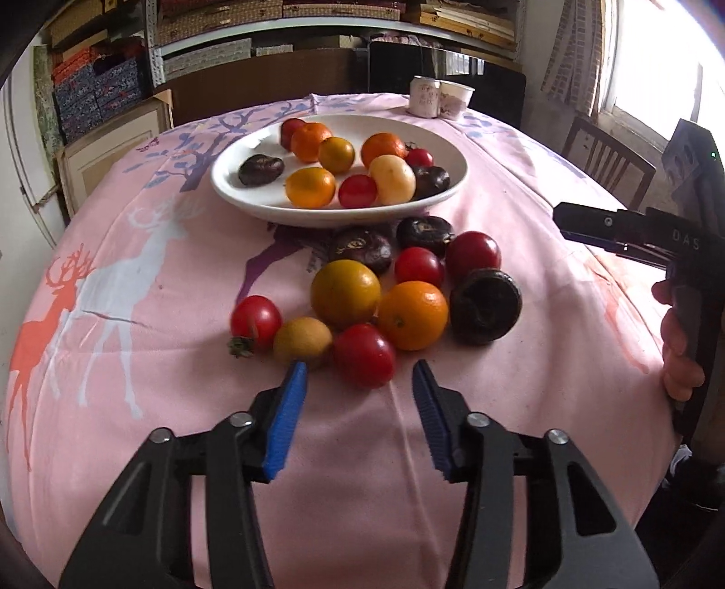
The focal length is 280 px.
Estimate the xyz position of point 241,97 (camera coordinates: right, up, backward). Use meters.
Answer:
(-0.495, 0.850, -0.874)

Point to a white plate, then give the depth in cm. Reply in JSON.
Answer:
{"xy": [447, 193], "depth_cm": 19.2}

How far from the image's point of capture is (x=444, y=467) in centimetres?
6.5

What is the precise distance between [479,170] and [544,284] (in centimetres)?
20.4

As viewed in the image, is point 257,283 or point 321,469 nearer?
point 321,469

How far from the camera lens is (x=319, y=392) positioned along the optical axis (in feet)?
0.432

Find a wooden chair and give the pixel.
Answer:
(607, 159)

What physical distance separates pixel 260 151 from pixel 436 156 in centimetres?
20.5

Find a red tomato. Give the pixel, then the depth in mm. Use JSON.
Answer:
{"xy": [364, 356], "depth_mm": 118}

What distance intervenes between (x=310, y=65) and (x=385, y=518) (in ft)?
4.463

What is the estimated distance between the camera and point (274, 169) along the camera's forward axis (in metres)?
0.244

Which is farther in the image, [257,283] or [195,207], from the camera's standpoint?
[195,207]

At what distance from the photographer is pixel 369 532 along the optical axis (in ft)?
0.283

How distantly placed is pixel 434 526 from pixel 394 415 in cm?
5.9

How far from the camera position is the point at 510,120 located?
119.5 cm

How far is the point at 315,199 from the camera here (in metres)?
0.198

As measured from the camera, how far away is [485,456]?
58 millimetres

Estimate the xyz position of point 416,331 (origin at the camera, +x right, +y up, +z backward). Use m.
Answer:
(0.028, -0.016, -0.130)

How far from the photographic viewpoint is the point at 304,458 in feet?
0.360
